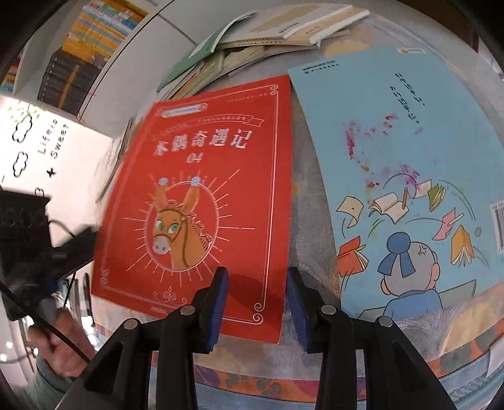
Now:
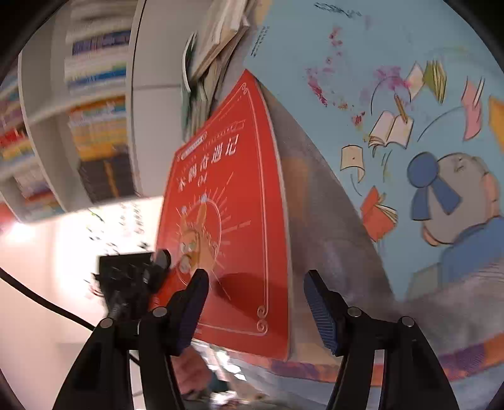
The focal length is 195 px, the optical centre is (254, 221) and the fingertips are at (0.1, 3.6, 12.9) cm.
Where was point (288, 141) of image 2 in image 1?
[297, 160]
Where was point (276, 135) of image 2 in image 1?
[293, 153]
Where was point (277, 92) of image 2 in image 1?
[309, 115]
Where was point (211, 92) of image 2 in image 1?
[231, 68]
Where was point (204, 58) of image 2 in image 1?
[255, 38]
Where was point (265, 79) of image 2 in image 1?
[303, 98]
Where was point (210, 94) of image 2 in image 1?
[228, 69]
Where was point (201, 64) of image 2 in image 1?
[246, 39]
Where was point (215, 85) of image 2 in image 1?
[241, 65]
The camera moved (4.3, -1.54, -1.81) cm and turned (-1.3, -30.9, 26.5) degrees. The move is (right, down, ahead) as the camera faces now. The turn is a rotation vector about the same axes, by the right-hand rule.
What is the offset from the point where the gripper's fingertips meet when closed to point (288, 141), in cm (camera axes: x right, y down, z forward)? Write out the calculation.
In image 1: (297, 160)
Lens distortion: small
Corrected for the turn = (297, 160) rotated by (1.3, 30.9, -26.5) degrees = (384, 93)
Parallax in x = 384 − 288 = 96 px
Pixels from centre = 384 − 254 = 130 px
Depth = (focal length × move right − pixels from centre × move ahead) / parallax = (195 × 4.3 − 130 × (-1.81)) / 96 = (838.5 − (-235.3)) / 96 = 1073.8 / 96 = 11.2 cm
Right of the camera ≈ 2.1 cm
Down from the camera ≈ -4.9 cm
From the fingertips = (right, down, depth) − fingertips = (2.1, -4.9, 11.2) − (0.1, 3.6, 12.9) = (2.0, -8.5, -1.7) cm
Would the fingertips close on that exact spot? no
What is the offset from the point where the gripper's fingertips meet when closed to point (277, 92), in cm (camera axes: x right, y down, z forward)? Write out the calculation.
In image 1: (309, 115)
Lens distortion: significant, but it mostly cancels in the depth
Corrected for the turn = (309, 115) rotated by (1.3, 30.9, -26.5) degrees = (373, 33)
Parallax in x = 373 − 277 = 96 px
Pixels from centre = 373 − 254 = 119 px
Depth = (focal length × move right − pixels from centre × move ahead) / parallax = (195 × 4.3 − 119 × (-1.81)) / 96 = (838.5 − (-215.39)) / 96 = 1053.89 / 96 = 11.0 cm
Right of the camera ≈ 1.5 cm
Down from the camera ≈ -8.7 cm
From the fingertips = (right, down, depth) − fingertips = (1.5, -8.7, 11.0) − (0.1, 3.6, 12.9) = (1.4, -12.3, -1.9) cm
Would the fingertips close on that exact spot? no
